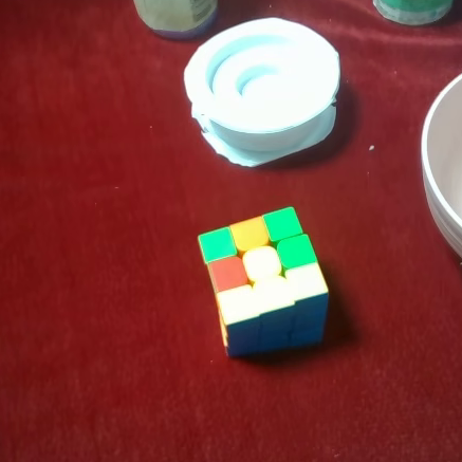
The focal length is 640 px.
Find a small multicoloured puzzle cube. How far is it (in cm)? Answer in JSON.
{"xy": [269, 284], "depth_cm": 32.1}
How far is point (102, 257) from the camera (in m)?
0.401
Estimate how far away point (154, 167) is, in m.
0.434
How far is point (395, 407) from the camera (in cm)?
34.0
